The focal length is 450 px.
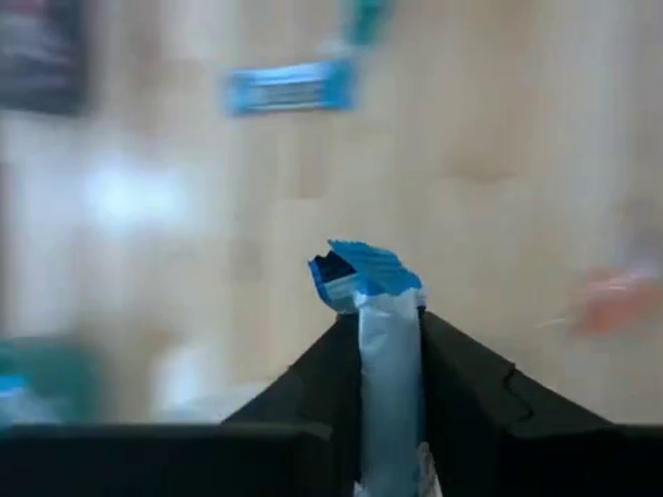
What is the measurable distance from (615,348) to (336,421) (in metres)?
0.230

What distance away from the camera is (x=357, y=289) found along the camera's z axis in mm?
94

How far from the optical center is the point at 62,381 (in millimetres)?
389

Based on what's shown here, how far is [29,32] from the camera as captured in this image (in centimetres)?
37.6

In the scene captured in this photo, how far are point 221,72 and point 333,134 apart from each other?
107 millimetres

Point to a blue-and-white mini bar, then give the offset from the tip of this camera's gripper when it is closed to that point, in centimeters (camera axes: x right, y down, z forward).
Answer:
[369, 282], offset (-0.6, -1.3, -1.6)

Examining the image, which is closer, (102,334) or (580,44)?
(580,44)

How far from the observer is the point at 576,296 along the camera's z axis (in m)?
0.239

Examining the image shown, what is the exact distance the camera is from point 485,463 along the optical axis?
0.202 ft

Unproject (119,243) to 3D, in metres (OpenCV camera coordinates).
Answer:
(-0.182, -0.004, 0.391)

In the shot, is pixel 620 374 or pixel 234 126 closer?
pixel 620 374

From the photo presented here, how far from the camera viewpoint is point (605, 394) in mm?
235

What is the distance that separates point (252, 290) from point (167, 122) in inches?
6.04

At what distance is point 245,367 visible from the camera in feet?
1.112

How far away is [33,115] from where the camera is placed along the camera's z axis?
43.5 centimetres

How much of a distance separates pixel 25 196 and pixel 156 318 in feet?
0.657

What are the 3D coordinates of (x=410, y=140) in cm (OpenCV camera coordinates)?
(5.0, -6.7, 27.7)
